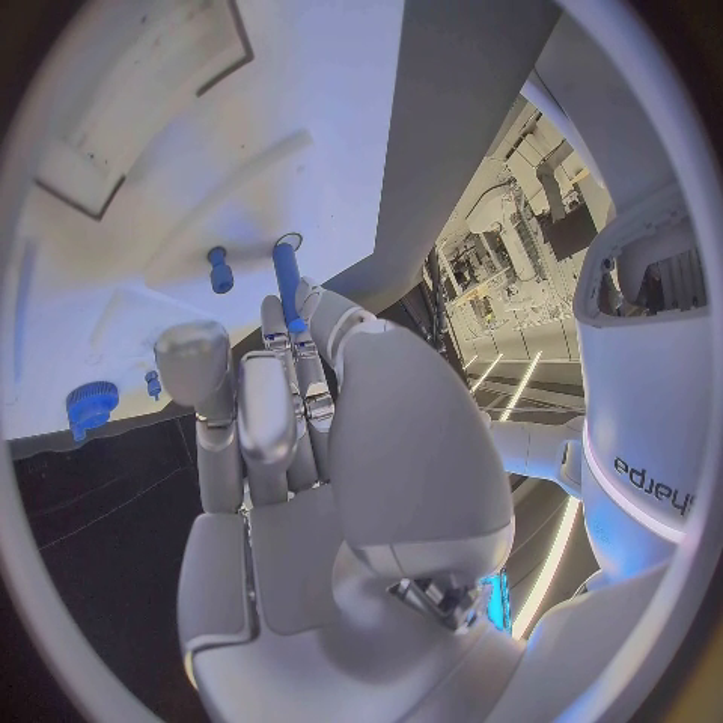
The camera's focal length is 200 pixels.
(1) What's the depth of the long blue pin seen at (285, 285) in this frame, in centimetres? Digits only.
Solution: 12.7
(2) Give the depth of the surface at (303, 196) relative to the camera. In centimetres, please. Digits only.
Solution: 10.9
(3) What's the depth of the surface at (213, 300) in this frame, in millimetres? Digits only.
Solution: 135
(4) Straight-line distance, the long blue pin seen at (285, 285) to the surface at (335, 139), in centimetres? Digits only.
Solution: 7.8
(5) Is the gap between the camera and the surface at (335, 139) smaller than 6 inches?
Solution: Yes
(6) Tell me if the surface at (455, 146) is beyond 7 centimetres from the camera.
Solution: Yes
